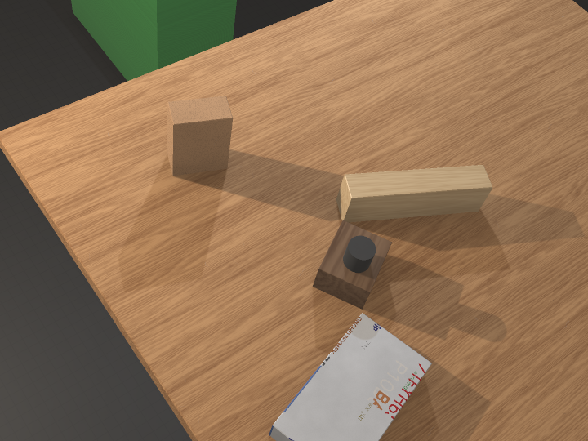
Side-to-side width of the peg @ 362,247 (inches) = 1.3
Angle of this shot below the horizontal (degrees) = 55
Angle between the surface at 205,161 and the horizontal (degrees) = 90
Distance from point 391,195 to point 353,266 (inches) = 4.8
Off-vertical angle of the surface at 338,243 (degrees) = 90
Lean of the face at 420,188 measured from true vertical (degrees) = 89
